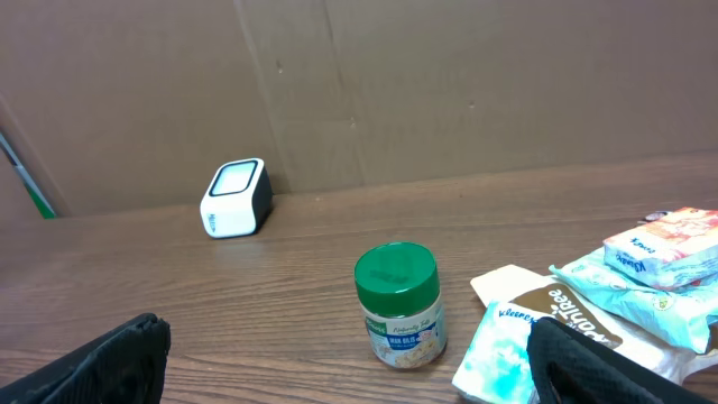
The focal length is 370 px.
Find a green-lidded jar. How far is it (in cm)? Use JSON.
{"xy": [395, 271], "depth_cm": 28.0}
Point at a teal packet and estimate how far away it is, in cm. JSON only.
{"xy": [677, 313], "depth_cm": 21.7}
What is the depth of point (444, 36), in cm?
52.6
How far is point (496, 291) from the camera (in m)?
0.32
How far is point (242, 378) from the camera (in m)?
0.32
